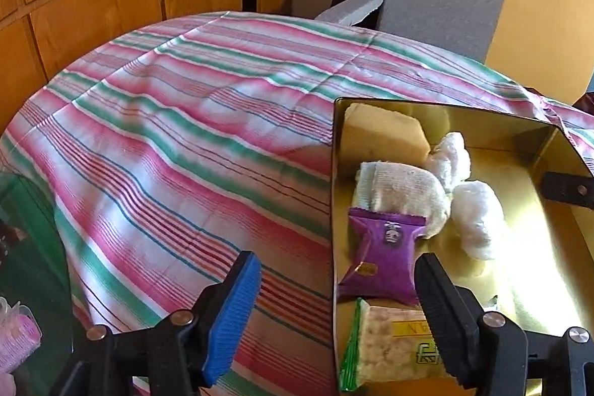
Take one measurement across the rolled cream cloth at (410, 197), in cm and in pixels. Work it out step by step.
Real size ≈ 7.7 cm
Edge pixels: (356, 174), (449, 214)
Size in the image = sqrt((449 - 356)^2 + (214 - 174)^2) = 101 px
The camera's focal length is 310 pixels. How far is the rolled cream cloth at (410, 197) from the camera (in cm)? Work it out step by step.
Distance = focal length * real size / size in the image = 310 * 7.7 / 101 = 23.6 cm
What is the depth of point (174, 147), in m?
0.289
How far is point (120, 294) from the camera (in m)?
0.176
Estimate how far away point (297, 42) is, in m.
0.490
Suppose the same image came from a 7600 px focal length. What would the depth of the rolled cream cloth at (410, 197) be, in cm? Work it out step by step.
Distance = focal length * real size / size in the image = 7600 * 7.7 / 101 = 579.4 cm
